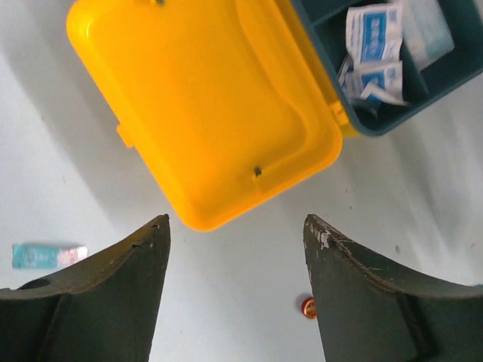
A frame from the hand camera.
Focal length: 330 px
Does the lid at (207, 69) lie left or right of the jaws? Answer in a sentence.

I'm going with left.

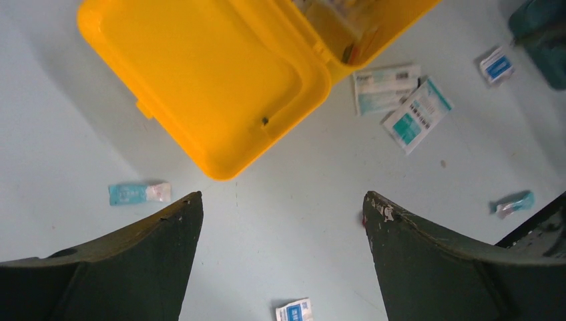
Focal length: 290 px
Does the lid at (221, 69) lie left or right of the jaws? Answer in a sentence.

I'm going with left.

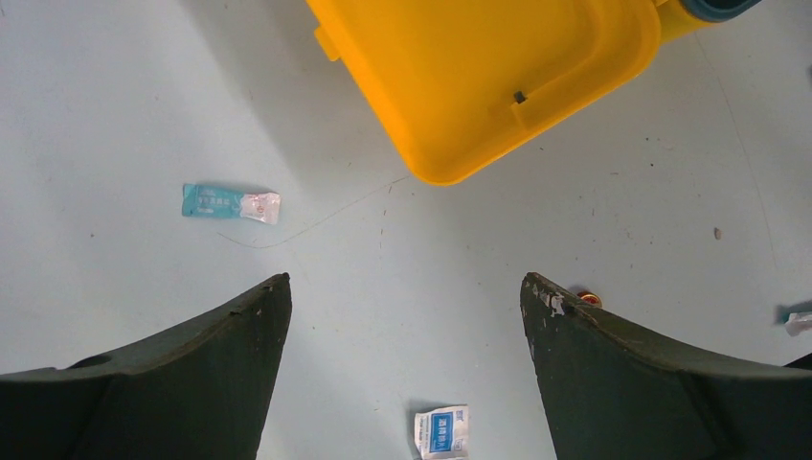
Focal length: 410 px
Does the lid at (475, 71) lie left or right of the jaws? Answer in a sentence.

I'm going with right.

